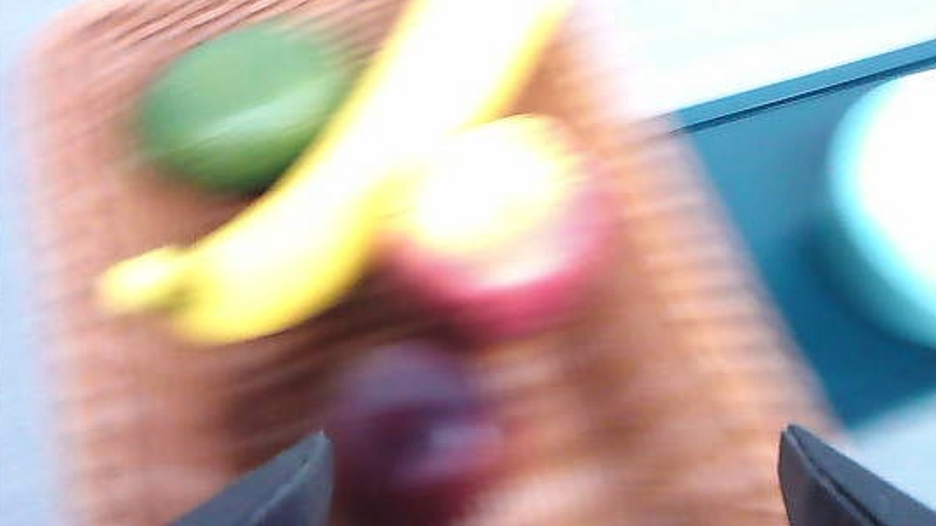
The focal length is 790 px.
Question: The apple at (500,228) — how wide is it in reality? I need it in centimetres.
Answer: 7.1 centimetres.

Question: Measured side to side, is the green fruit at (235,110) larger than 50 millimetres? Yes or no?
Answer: Yes.

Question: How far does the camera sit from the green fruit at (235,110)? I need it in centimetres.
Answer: 27.4 centimetres.

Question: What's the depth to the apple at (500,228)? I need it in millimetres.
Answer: 243 millimetres.

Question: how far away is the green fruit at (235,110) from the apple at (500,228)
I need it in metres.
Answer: 0.108 metres.

